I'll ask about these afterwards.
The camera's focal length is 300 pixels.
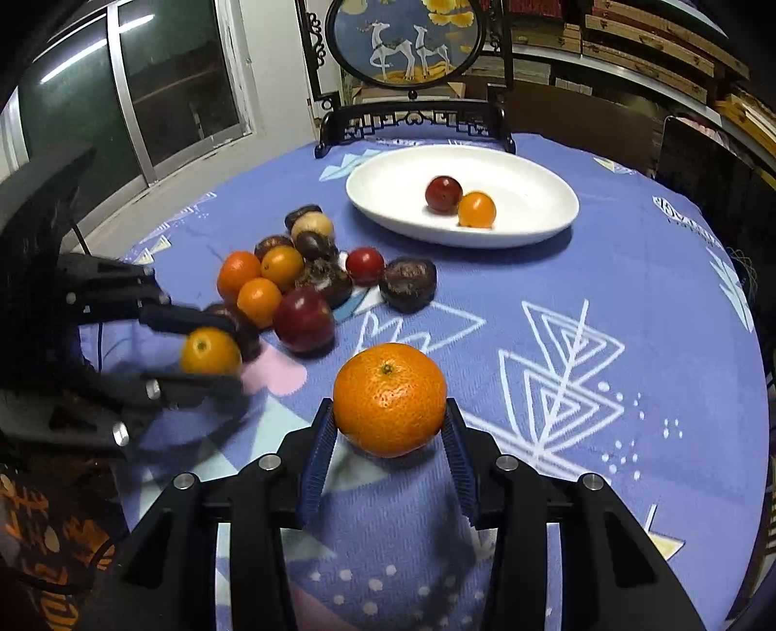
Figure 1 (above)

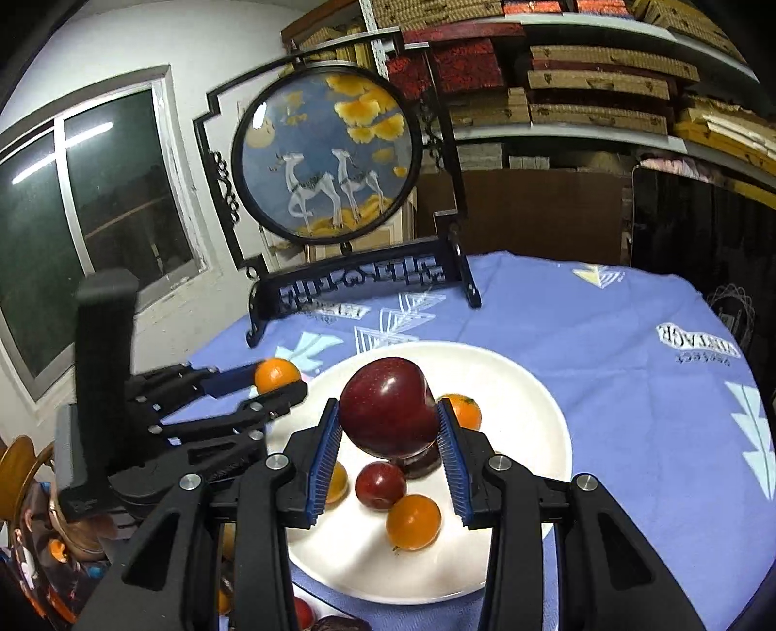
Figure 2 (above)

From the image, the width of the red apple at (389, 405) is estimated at 0.036 m.
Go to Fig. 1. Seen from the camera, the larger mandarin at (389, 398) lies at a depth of 0.100 m.
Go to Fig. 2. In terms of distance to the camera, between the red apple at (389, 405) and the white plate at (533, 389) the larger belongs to the white plate.
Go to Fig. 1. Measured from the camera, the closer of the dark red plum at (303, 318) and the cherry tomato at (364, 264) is the dark red plum.
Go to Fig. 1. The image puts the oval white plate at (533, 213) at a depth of 0.277 m.
